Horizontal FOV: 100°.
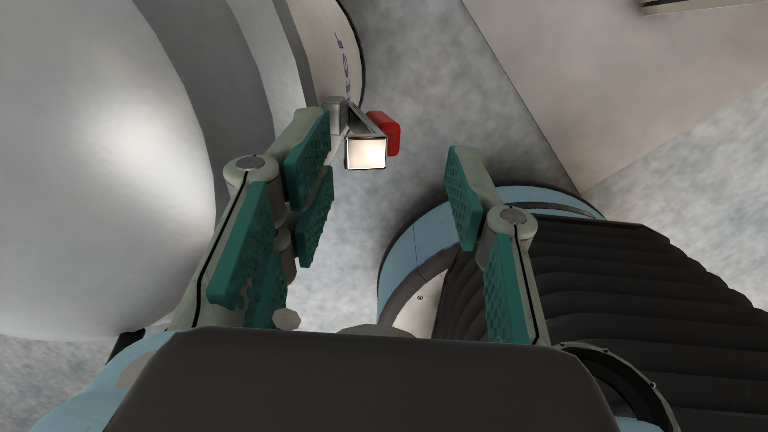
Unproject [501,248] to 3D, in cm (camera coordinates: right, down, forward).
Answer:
(3.2, 0.9, 8.8)

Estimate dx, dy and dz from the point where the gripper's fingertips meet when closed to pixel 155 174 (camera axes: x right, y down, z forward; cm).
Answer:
(-9.8, -0.3, 0.5)

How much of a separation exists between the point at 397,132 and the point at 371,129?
18 mm

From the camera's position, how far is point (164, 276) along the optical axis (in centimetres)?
16.6

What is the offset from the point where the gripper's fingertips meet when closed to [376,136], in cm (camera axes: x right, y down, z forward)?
(-0.5, -2.5, 2.8)

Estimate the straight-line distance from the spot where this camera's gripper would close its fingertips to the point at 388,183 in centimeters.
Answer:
54.6

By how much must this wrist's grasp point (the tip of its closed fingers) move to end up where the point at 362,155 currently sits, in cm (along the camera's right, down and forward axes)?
(-1.2, -1.6, 3.0)

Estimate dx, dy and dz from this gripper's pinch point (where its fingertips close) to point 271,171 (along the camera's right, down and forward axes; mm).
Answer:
(-32, 2, -42)

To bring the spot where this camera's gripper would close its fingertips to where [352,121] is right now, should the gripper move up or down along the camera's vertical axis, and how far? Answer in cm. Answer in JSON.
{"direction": "up", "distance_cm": 5.1}

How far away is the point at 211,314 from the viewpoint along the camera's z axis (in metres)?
0.058

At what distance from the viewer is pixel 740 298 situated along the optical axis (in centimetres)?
32.2

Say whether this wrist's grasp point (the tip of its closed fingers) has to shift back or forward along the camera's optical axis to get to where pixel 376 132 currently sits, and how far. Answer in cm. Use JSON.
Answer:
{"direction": "forward", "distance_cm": 3.4}

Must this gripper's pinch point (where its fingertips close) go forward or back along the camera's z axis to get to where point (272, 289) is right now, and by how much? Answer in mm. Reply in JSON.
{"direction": "back", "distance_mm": 41}

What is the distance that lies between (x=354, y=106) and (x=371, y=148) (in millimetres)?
82

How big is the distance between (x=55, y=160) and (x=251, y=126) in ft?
0.238

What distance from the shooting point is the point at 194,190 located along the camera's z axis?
146mm

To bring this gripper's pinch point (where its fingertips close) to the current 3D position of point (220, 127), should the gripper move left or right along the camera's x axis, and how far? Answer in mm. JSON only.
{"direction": "left", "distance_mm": 73}

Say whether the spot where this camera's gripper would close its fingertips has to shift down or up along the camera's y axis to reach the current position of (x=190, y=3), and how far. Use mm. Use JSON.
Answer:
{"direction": "up", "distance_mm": 71}

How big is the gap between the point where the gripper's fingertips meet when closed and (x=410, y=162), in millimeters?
532

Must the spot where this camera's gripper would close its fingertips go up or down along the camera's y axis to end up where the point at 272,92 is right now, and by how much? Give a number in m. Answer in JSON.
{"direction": "up", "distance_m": 0.045}
